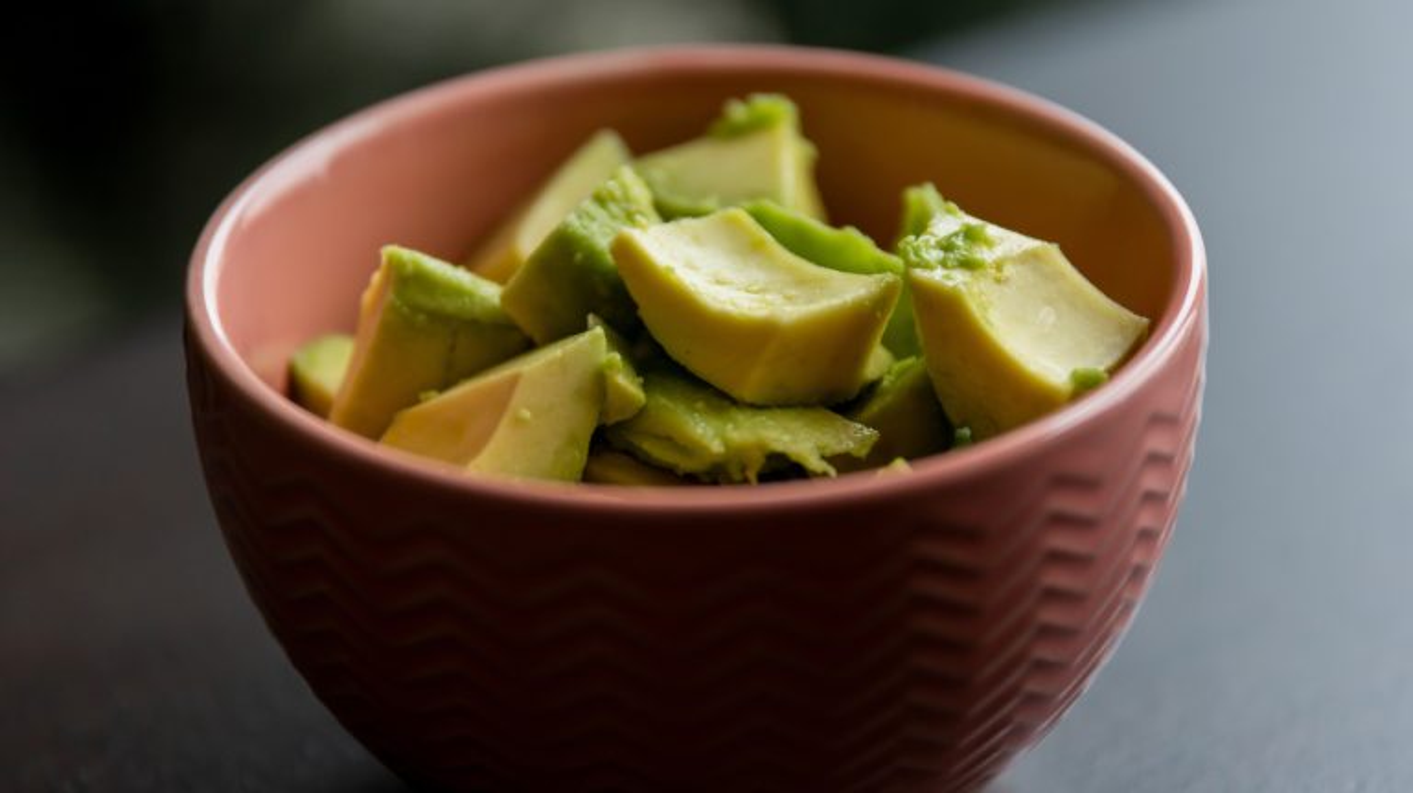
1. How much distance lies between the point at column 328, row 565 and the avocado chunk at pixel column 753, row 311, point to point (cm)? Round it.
About 6 cm.
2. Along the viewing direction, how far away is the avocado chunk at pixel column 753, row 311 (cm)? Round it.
Approximately 31 cm.
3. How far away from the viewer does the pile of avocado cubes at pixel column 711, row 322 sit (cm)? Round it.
31 cm.
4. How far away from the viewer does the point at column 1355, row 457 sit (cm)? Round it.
Close to 41 cm.
